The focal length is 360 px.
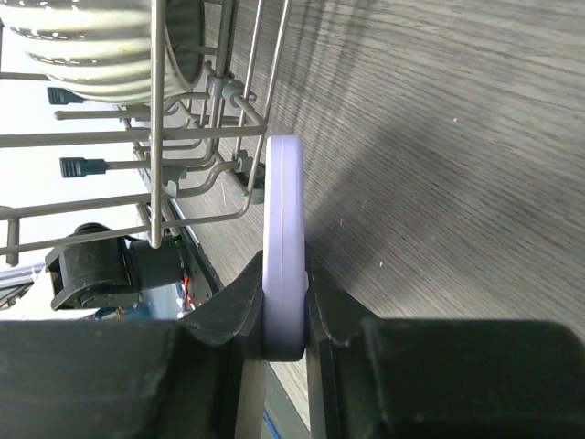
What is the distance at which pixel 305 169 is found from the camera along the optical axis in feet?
0.73

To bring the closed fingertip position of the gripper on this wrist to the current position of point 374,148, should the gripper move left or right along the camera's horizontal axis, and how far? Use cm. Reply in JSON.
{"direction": "right", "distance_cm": 4.1}

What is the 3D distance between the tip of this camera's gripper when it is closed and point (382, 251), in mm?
55

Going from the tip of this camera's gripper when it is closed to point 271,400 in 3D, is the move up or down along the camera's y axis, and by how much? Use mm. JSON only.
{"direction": "down", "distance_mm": 143}

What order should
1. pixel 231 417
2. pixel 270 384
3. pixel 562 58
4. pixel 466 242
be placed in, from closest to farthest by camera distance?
pixel 231 417 → pixel 562 58 → pixel 466 242 → pixel 270 384

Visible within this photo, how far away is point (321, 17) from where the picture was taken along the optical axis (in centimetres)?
18.8

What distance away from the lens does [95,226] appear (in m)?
0.40

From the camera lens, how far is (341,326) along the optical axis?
0.246ft

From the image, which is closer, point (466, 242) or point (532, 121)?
point (532, 121)

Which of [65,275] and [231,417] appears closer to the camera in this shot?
[231,417]

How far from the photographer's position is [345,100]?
0.601ft

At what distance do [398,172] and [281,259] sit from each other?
0.277 ft

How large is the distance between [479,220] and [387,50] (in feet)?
0.27

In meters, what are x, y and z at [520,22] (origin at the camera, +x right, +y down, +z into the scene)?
(0.072, -0.062, 0.112)

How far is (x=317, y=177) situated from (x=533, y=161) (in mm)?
116

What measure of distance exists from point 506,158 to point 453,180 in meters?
0.02

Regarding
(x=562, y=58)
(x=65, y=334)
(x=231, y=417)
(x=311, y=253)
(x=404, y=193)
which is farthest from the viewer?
(x=311, y=253)

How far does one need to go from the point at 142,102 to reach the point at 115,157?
1.772ft

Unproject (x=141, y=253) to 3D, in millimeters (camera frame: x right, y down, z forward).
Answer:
(-178, 40, 415)

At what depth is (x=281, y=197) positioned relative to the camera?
109 millimetres

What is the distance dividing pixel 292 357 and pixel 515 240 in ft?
0.29

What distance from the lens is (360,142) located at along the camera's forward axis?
0.18 metres

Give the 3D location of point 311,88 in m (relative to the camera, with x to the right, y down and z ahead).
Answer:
(0.010, -0.075, 0.204)

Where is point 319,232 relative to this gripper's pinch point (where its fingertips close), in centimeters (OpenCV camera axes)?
(1.8, -1.0, 7.0)

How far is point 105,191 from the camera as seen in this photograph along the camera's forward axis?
68.9 centimetres

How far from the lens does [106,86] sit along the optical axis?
6.49 inches
